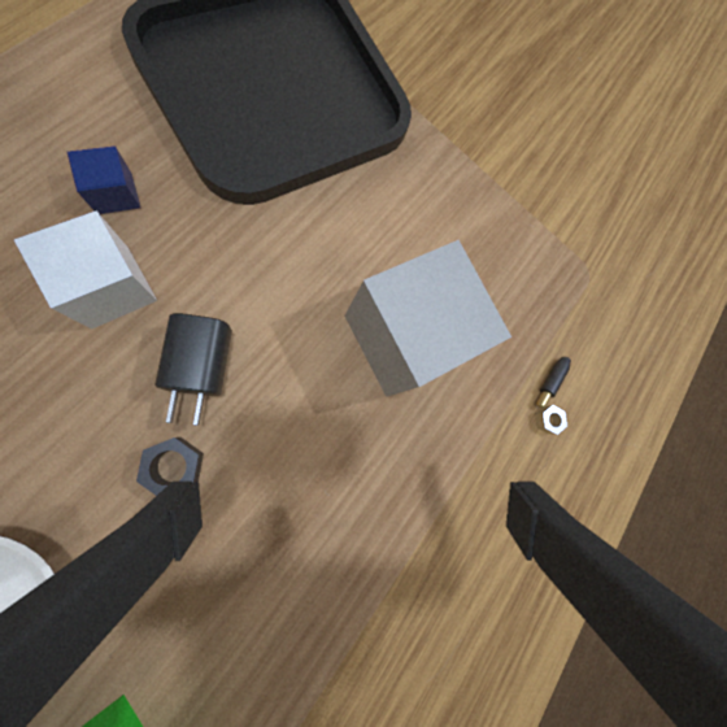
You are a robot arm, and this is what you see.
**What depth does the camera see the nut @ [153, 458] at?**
Its depth is about 17.9 cm.

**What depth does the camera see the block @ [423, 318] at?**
Its depth is about 17.4 cm.

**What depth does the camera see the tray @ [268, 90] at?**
Its depth is about 23.8 cm.

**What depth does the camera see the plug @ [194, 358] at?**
Its depth is about 17.7 cm.

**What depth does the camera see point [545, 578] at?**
Its depth is about 22.4 cm.

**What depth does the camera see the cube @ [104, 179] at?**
Its depth is about 18.6 cm.

